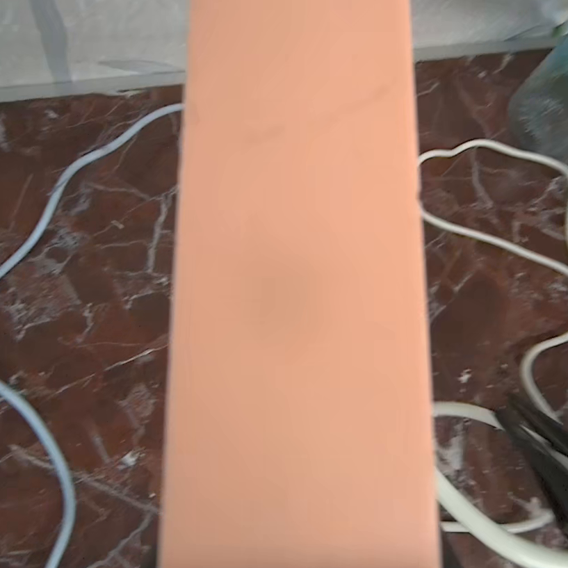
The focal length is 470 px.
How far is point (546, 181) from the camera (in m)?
0.642
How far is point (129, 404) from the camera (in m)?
0.406
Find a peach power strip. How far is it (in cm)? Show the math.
Location: (332, 155)
Edges: (176, 247), (422, 247)
Span in pixels = 422 - 176 = 246 px
Real span: about 3.0 cm
Distance from the camera = focal length * real span / span in pixels = 470 * 3.0 / 246 = 5.7 cm
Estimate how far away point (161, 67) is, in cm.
57.6
